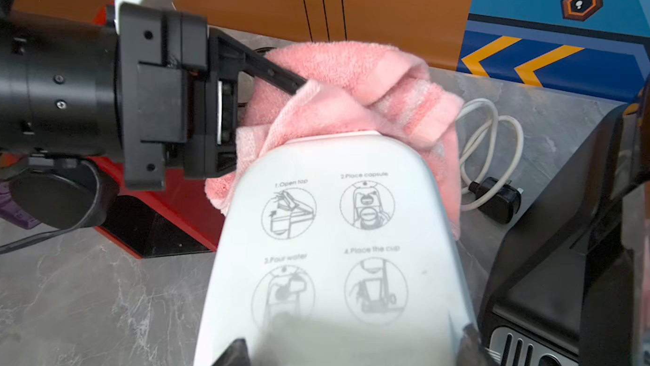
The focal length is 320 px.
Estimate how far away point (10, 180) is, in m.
0.213
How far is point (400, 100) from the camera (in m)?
0.184
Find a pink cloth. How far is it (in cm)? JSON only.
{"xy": [369, 87], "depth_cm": 18.1}
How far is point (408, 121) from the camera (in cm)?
18.3
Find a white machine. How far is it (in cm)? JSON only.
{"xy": [344, 299], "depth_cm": 10.2}
